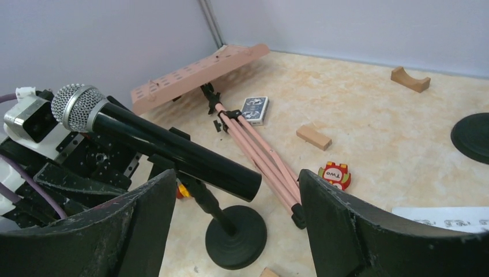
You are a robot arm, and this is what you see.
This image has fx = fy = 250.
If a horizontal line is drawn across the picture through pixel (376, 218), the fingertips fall above it.
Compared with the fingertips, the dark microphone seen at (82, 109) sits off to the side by 16 centimeters to the left.
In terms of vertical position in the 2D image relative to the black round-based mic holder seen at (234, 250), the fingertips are further up.
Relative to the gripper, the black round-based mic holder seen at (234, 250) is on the left.
